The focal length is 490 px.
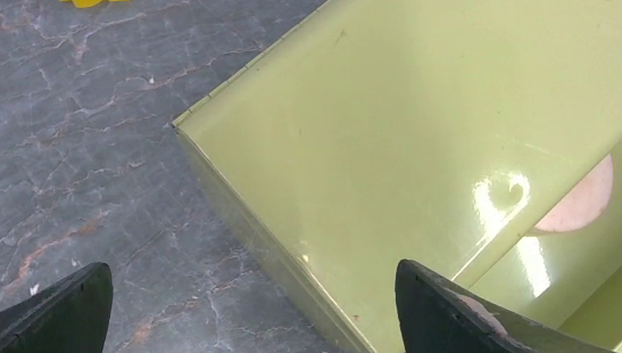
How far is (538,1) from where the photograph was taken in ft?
0.860

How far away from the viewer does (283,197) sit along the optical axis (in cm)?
21.9

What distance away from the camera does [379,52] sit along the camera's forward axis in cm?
24.0

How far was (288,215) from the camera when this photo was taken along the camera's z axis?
21.9cm

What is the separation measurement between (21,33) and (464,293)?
1.533 feet

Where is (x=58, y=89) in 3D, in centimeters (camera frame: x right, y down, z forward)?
(-22.6, -7.8, 42.4)

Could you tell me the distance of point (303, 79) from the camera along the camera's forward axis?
0.230 metres

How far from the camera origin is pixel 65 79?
42.7 centimetres

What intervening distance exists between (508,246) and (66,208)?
13.28 inches

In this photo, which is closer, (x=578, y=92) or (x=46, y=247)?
(x=578, y=92)

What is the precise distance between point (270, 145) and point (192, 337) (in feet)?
0.740

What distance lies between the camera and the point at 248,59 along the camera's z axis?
450 mm

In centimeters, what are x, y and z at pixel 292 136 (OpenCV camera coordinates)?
(-0.9, -1.8, 22.5)

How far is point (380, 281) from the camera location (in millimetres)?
223

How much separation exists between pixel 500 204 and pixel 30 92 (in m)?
0.395

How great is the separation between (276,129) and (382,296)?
0.089m

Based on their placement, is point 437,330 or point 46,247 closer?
point 437,330

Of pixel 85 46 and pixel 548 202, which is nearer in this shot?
pixel 548 202

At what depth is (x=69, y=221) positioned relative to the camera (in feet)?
1.290

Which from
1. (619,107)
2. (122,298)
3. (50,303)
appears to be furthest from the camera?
(122,298)

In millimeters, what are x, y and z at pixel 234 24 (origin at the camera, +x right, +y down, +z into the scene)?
(-71, -139, 458)

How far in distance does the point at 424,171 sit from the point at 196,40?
0.961 feet

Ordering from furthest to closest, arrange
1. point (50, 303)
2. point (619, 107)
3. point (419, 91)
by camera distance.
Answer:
point (619, 107), point (419, 91), point (50, 303)
